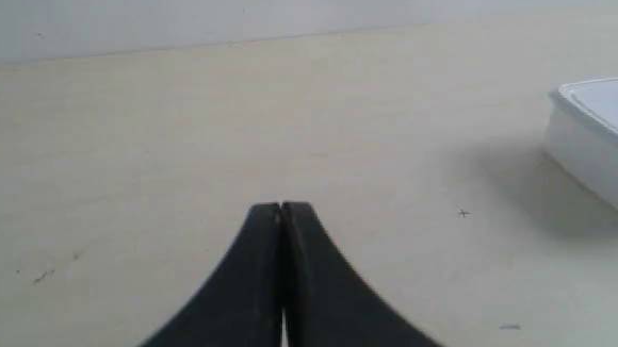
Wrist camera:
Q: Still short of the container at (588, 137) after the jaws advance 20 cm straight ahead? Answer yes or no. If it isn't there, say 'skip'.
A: yes
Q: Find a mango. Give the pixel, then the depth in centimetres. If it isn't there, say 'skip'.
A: skip
